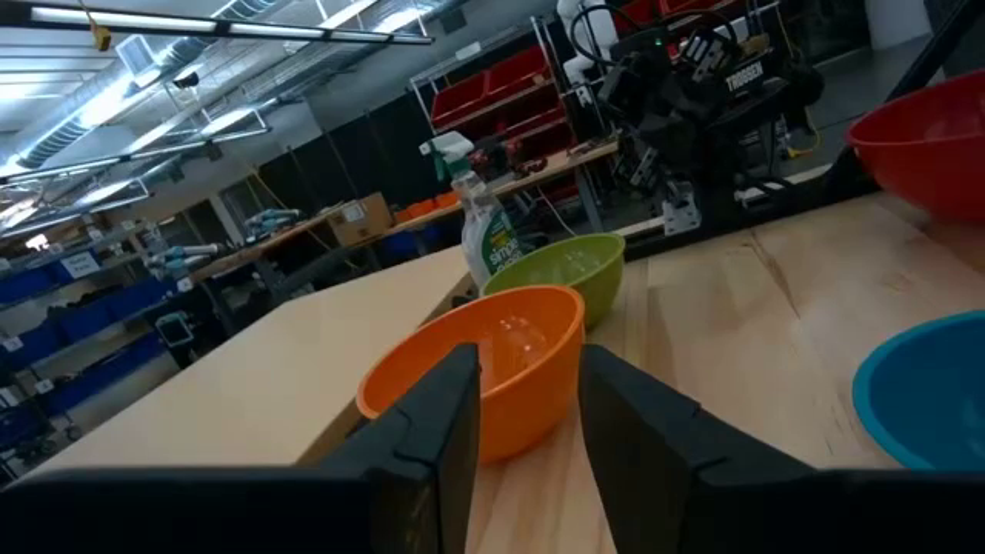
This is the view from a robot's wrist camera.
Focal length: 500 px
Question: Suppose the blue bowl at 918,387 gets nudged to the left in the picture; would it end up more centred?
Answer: yes

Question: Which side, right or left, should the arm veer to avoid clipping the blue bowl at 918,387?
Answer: left

